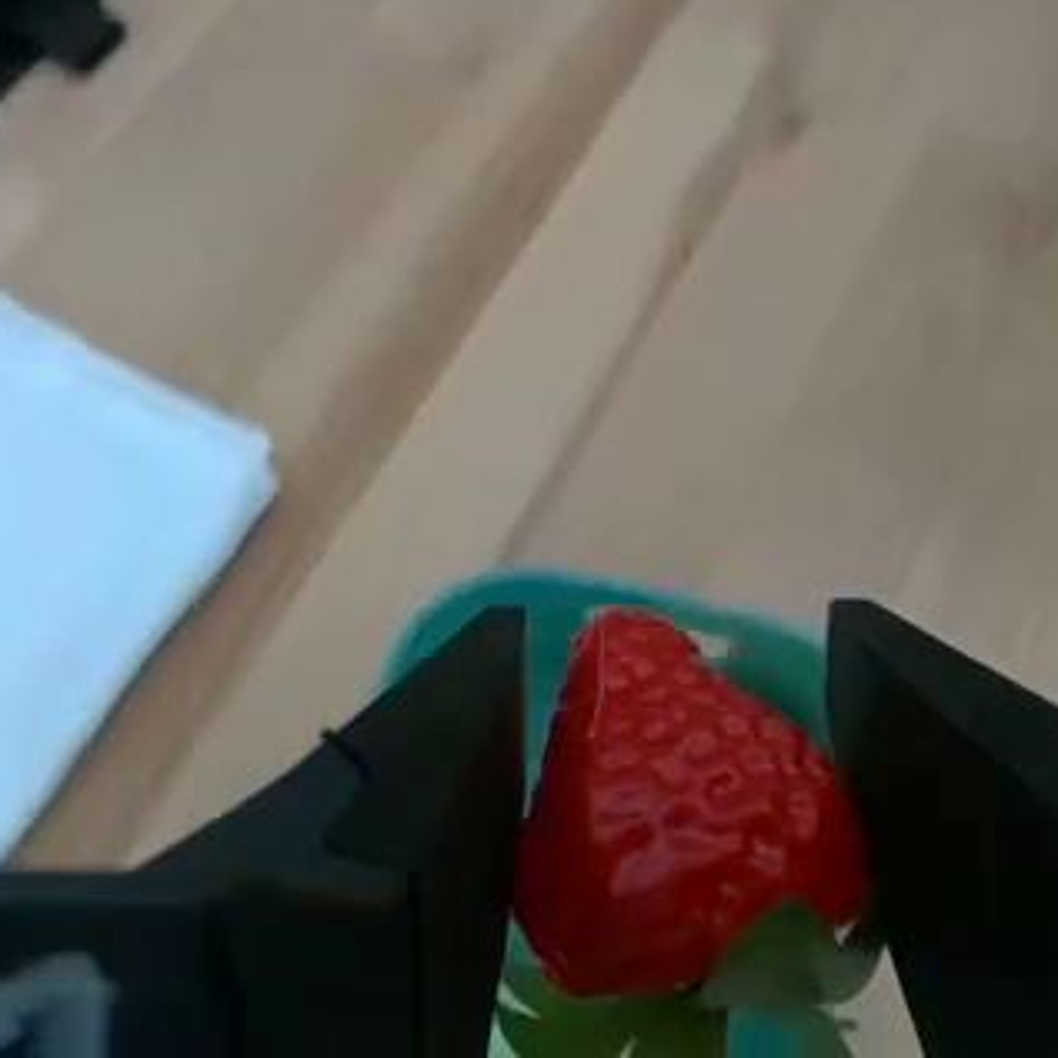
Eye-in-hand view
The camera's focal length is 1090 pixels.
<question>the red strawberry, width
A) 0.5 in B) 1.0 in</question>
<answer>B) 1.0 in</answer>
